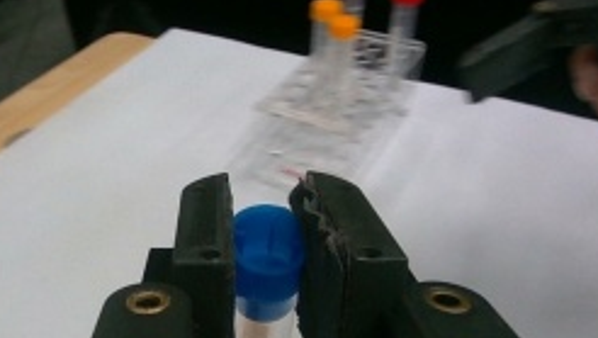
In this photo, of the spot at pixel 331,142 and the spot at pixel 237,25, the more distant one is the spot at pixel 237,25.
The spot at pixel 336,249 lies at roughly 8.0 cm from the camera.
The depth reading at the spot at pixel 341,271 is 7.5 cm.
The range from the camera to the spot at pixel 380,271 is 7.4 cm.
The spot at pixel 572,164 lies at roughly 48.2 cm from the camera.
